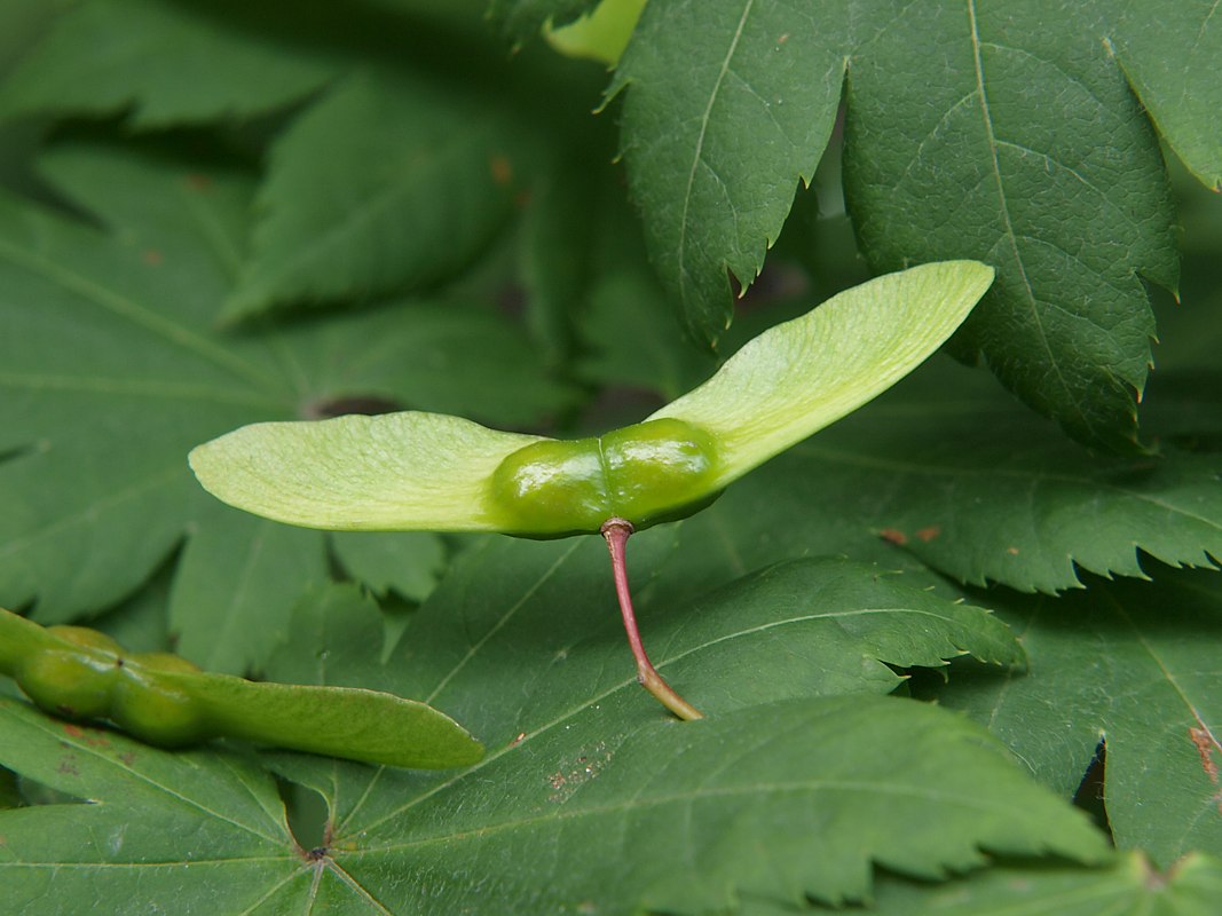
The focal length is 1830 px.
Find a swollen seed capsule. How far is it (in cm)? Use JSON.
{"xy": [606, 480], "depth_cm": 10.2}
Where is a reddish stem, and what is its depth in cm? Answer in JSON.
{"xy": [638, 647], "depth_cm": 10.1}
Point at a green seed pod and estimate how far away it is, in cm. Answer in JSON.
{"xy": [612, 463], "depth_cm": 10.2}
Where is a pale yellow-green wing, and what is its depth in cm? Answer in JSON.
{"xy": [361, 472], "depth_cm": 10.4}
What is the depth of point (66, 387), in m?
0.145
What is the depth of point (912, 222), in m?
0.110
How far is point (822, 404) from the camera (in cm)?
10.1
